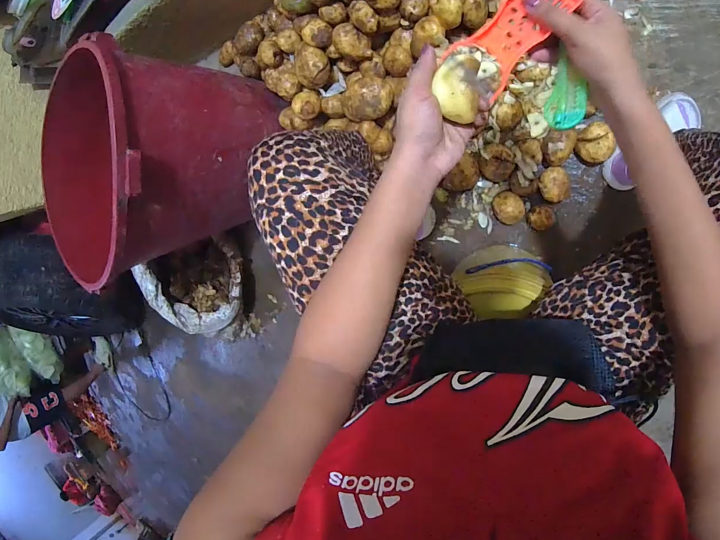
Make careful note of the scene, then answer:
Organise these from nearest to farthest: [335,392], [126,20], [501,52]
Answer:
[501,52], [335,392], [126,20]

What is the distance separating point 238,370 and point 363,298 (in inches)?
40.75

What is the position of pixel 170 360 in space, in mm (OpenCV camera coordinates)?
(-803, 393, 1337)

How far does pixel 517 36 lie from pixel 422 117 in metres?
0.110

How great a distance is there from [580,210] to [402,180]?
21.19 inches

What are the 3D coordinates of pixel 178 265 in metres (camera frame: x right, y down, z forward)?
(-0.551, -0.003, 0.993)

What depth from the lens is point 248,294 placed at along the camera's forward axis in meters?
1.035

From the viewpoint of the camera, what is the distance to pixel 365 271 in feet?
1.062

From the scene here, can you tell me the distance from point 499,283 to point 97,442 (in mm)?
3094

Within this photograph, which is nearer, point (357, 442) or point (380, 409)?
point (357, 442)

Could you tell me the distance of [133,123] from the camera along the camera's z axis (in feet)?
1.347

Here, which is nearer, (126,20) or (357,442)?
(357,442)

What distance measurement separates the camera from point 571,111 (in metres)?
0.218

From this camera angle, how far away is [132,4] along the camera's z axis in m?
0.509

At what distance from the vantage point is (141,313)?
132.5 centimetres

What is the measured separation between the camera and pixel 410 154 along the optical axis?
0.969 feet

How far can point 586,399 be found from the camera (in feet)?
0.696

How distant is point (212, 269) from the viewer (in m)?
0.929

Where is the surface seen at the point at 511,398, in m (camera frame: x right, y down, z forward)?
(0.106, 0.095, 0.231)

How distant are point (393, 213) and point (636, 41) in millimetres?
651

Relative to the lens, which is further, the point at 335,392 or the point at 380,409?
the point at 335,392

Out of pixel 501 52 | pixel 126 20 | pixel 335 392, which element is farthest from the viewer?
pixel 126 20

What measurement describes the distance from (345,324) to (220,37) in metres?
0.904
